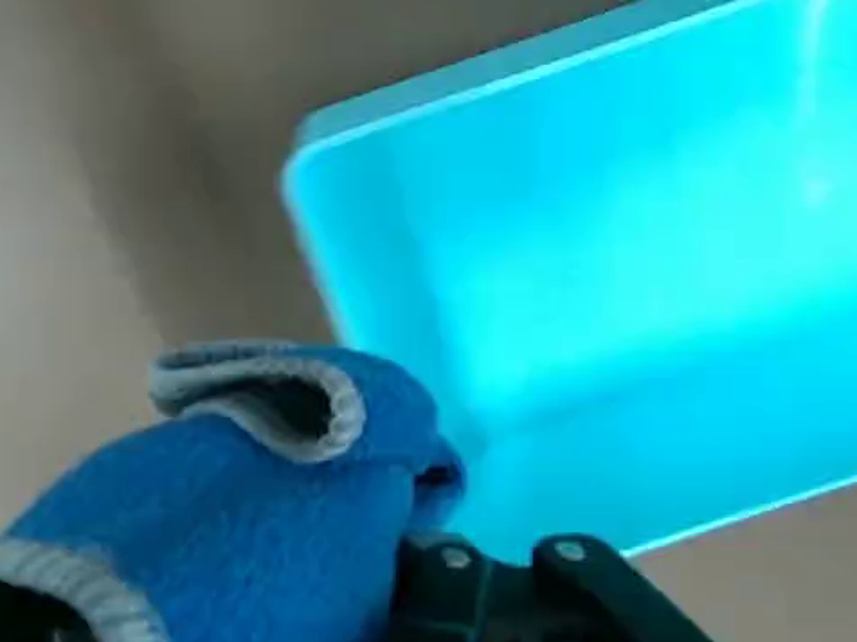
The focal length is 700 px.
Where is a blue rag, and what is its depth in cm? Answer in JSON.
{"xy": [220, 542], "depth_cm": 9.4}
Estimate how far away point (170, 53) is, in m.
0.322
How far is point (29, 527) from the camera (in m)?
0.094
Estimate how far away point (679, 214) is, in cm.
37.7
